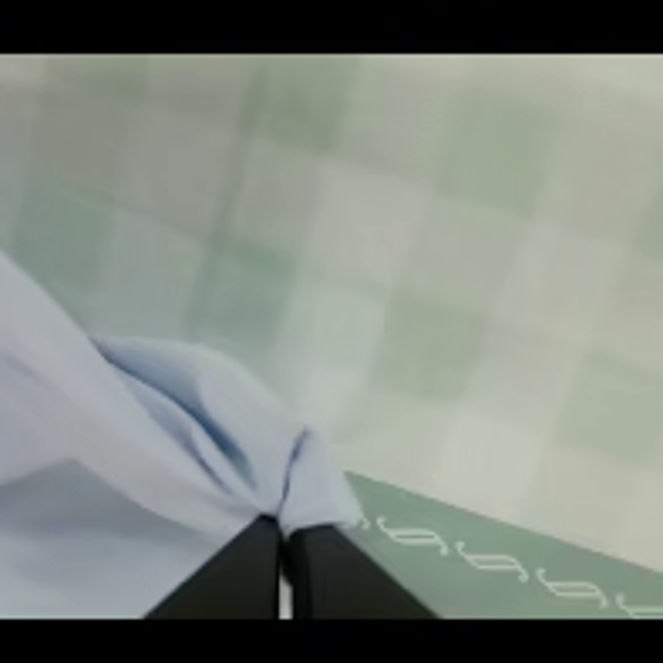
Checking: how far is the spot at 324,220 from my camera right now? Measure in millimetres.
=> 310 mm.
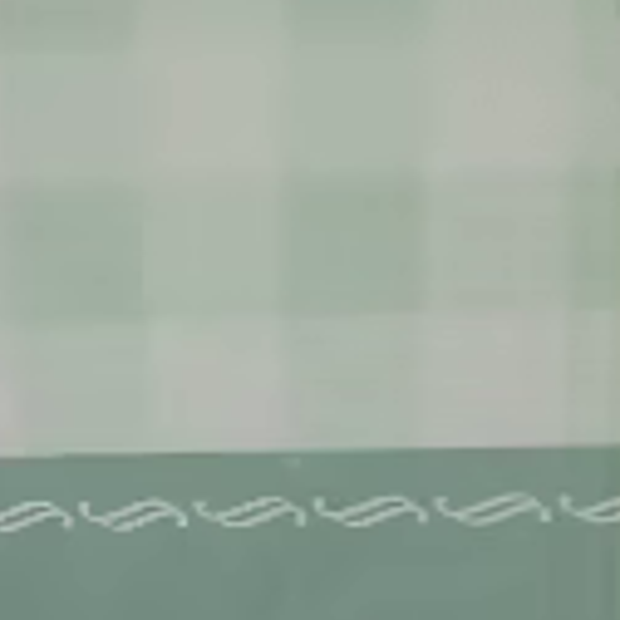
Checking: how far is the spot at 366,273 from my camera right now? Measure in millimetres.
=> 339 mm.
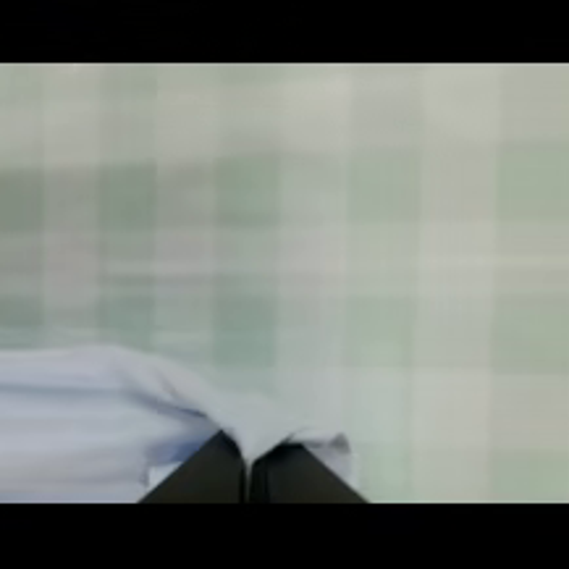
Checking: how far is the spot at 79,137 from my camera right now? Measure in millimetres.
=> 387 mm.
